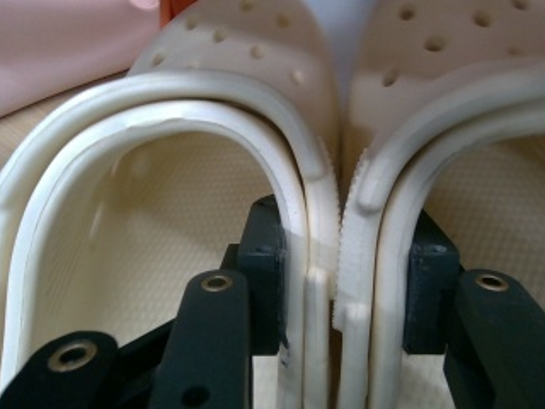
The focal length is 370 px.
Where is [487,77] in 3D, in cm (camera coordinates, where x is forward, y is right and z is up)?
(6.7, 4.1, 2.4)

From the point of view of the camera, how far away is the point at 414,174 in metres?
0.073

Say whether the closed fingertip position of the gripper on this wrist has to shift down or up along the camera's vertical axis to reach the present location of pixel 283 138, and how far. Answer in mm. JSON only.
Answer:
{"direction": "up", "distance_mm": 22}

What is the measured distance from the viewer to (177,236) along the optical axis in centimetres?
17.8

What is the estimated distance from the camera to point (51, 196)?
96mm

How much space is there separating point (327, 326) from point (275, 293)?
0.015 meters

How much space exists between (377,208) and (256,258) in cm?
2.7

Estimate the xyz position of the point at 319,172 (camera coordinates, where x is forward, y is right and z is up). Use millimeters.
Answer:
(86, 11, 7)

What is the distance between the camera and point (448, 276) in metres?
0.072

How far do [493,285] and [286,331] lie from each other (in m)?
0.043

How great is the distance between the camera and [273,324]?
7.8 cm

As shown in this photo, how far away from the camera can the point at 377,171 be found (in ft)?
0.240

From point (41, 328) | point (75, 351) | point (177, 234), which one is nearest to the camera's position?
point (75, 351)

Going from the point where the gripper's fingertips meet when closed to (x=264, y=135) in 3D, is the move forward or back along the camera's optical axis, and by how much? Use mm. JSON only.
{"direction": "back", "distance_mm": 25}

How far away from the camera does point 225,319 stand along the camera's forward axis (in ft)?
0.205

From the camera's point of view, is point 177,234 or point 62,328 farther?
point 177,234

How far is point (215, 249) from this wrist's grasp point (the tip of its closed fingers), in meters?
0.077

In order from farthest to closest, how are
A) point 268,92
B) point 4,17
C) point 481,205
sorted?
point 4,17 > point 481,205 > point 268,92

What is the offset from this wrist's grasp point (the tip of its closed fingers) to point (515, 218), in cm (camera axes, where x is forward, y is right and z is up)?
(2.1, 7.4, 0.1)

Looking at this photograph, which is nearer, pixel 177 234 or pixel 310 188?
pixel 310 188

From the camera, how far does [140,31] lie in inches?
10.24

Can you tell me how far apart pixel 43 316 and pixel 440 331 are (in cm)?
10.9

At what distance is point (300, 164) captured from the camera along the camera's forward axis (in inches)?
3.38

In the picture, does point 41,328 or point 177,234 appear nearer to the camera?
point 41,328

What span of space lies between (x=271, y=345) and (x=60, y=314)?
3.36 inches

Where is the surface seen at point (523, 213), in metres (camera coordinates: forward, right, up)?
(0.132, 0.095, -0.004)

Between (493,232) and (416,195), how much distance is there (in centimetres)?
7.9
